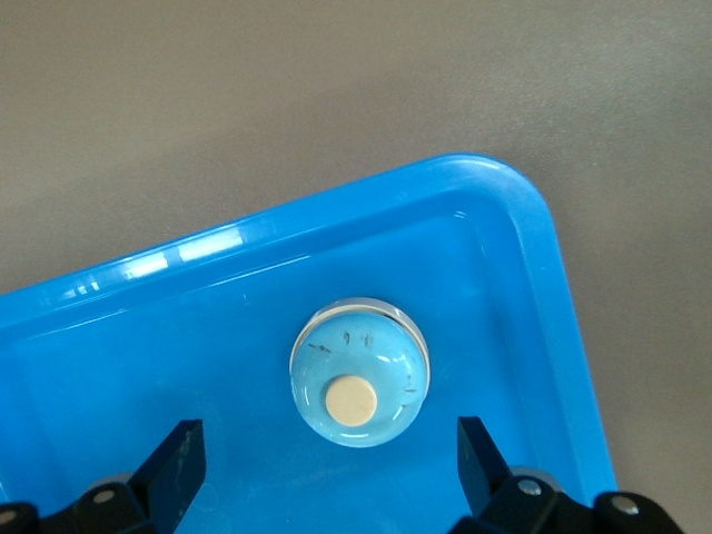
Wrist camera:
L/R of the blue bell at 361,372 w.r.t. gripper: right
